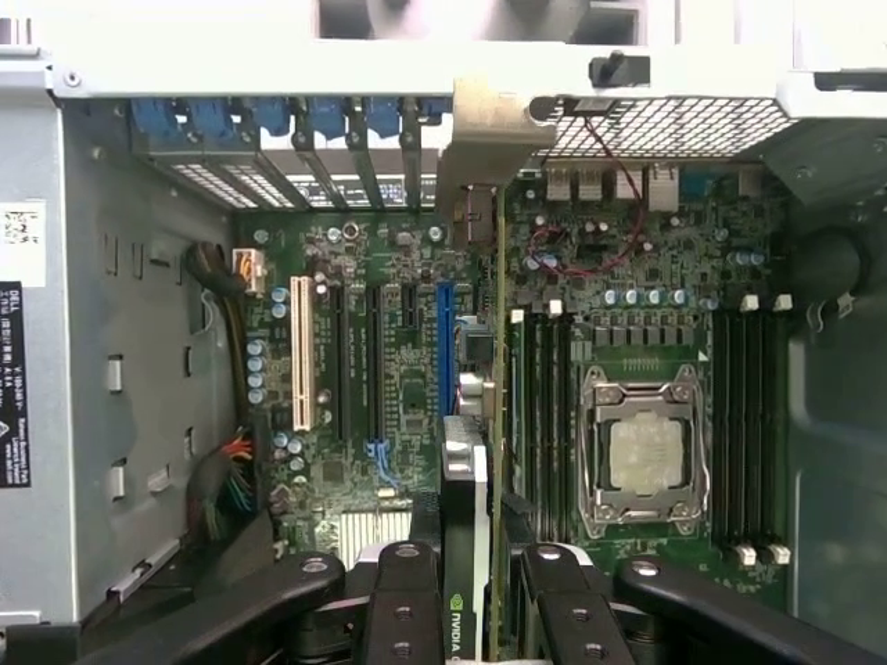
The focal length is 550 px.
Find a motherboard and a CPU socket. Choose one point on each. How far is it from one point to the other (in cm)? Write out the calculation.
Motherboard: pixel (645, 333), depth ≈ 32.0 cm
CPU socket: pixel (642, 467), depth ≈ 31.8 cm
Offset across the image ≈ 7.9 cm
Depth offset = 32.0 − 31.8 = 0.2 cm
Total distance = √(offset across the image² + depth offset²) = √(7.9² + 0.2²) = 7.9 cm
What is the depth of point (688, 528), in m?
0.326
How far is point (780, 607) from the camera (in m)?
0.330
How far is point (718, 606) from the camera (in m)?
0.087
